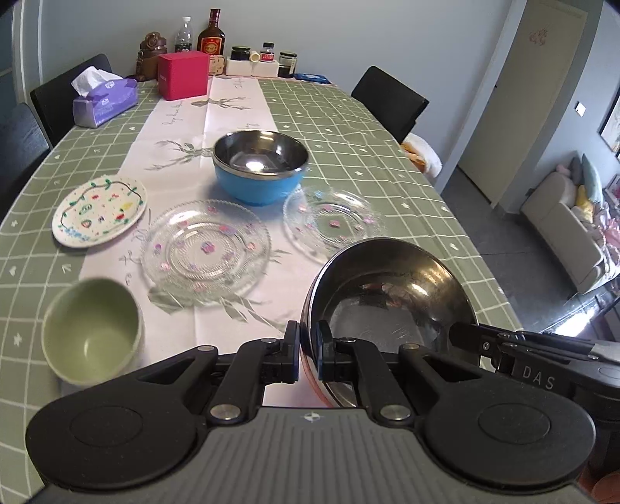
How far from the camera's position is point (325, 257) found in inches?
13.67

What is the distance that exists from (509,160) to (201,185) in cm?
257.5

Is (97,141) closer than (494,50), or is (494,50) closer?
(97,141)

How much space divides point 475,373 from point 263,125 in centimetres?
61.1

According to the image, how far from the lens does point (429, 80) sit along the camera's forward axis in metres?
1.090

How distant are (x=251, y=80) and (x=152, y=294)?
844 millimetres

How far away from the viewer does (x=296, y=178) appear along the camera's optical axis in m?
0.353

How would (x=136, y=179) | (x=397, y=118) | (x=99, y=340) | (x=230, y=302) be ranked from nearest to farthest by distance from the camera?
(x=99, y=340)
(x=230, y=302)
(x=136, y=179)
(x=397, y=118)

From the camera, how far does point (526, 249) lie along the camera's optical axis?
1916 mm

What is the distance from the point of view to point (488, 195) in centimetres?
228.0

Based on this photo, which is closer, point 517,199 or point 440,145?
point 440,145

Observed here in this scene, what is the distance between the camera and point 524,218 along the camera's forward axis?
2.146m

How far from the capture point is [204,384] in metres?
0.079

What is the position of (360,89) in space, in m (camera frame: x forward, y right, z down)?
(0.890, 0.176, -0.600)

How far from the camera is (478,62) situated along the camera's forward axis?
3.332 feet

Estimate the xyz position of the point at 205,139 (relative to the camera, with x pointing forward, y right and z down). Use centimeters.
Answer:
(48.4, -19.6, -22.3)

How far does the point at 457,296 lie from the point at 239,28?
1105 mm

